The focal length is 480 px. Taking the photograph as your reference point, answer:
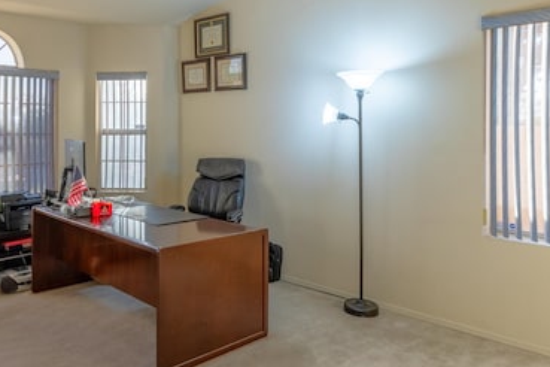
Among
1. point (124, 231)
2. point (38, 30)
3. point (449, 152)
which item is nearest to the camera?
point (124, 231)

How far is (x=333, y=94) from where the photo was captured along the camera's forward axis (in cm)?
376

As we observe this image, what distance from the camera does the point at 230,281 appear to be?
2.71m

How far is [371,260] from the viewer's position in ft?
11.9

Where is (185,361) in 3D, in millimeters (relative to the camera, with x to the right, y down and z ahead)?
(-476, 935, 2523)

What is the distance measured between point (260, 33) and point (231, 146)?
3.41 ft

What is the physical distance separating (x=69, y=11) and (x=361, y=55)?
260cm

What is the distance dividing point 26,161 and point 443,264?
3.63 m

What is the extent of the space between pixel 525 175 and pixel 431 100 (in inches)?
28.4

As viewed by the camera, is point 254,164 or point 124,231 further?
point 254,164

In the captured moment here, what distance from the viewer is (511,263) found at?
119 inches

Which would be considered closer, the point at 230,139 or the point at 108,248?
the point at 108,248

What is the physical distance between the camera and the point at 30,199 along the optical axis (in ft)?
13.2

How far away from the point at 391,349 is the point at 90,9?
364cm

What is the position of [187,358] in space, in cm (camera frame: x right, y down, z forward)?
(-47, 92, 253)

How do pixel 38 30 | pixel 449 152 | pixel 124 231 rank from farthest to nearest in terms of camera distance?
pixel 38 30 → pixel 449 152 → pixel 124 231

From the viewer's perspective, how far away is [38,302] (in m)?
3.46

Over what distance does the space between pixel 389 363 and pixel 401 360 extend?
0.27ft

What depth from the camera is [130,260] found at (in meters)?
2.71

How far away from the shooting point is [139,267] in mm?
2624

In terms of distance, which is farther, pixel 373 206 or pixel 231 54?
pixel 231 54

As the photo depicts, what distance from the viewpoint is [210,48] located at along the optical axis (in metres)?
4.50

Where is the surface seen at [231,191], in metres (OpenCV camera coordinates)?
(-0.37, 0.07, 3.99)
